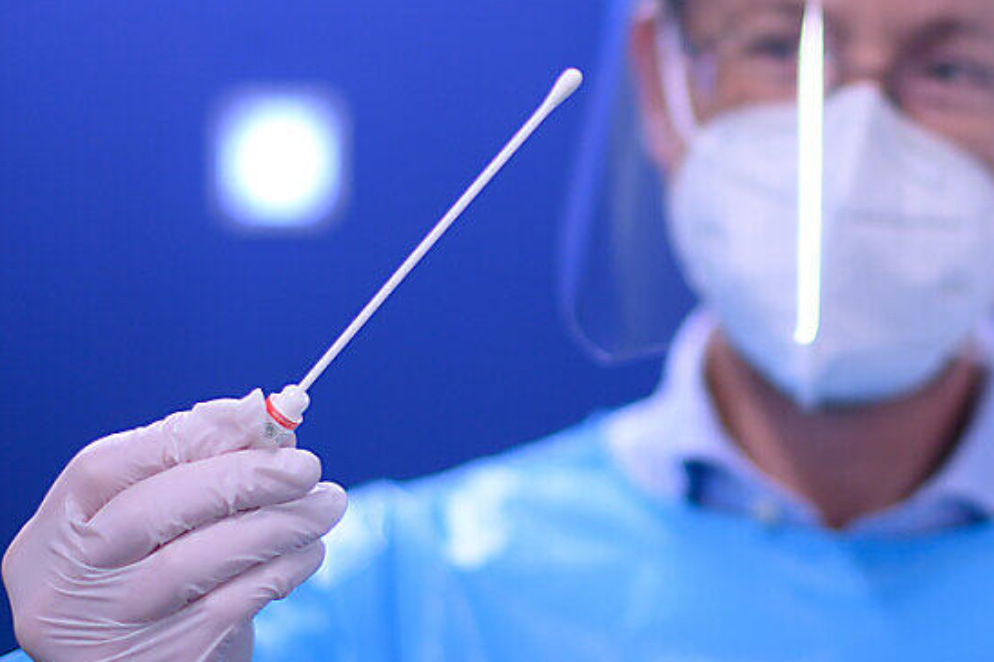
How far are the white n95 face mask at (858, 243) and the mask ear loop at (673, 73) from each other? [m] 0.118 metres.
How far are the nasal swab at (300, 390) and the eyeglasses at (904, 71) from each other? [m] 0.272 metres.
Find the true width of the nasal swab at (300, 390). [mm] 4 millimetres.
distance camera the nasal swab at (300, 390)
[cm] 66.0 centimetres.
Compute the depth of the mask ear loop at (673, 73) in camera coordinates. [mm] 858 millimetres.
